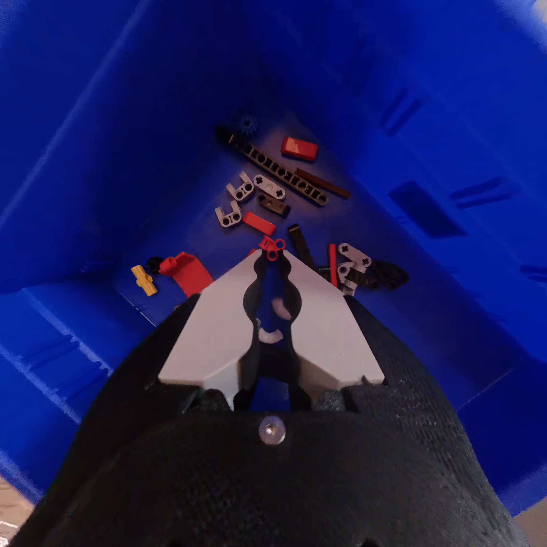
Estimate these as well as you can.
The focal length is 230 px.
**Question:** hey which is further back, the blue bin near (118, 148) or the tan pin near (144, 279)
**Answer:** The tan pin

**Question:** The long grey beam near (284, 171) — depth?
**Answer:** 15.6 cm

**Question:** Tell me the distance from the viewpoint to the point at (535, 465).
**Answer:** 12.3 cm

